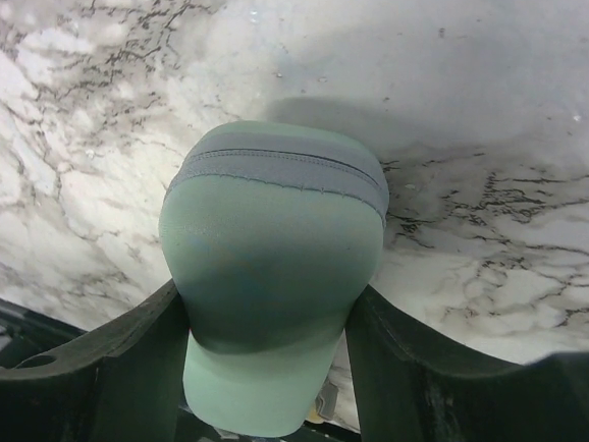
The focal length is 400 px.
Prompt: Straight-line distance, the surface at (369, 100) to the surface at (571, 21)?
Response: Best guess: 5.3 centimetres.

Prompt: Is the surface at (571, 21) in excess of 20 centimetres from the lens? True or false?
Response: false

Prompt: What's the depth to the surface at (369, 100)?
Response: Around 12.7 centimetres.

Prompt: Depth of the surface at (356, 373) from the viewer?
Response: Maybe 12.1 centimetres.

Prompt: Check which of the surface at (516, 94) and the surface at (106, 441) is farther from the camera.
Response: The surface at (516, 94) sits farther back.

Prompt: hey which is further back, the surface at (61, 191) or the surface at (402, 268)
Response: The surface at (61, 191) is the more distant one.

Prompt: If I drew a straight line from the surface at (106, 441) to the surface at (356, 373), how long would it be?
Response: Just about 7.4 centimetres.

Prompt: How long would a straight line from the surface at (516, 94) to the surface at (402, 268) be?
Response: Just about 7.9 centimetres.

